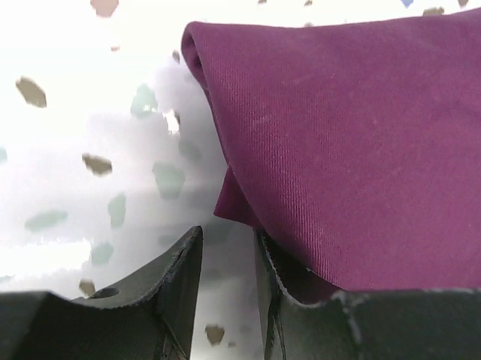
TCP to the purple cloth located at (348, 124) along tool axis - 1.8 cm.
hand lateral shift for the purple cloth - Right by 5.1 cm.
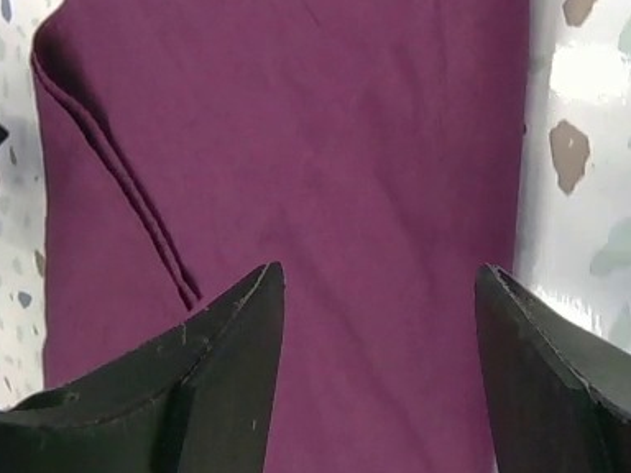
TCP to the purple cloth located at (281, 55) along tool axis - 12.1 cm.
hand lateral shift for the purple cloth - Left by 3.9 cm.
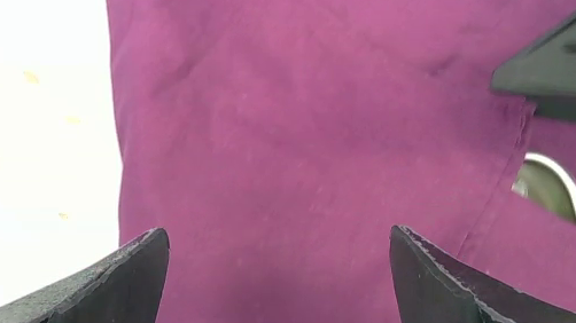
TCP to the purple cloth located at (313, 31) along tool axis - 18.4 cm.
hand lateral shift for the purple cloth - Right by 1.6 cm.
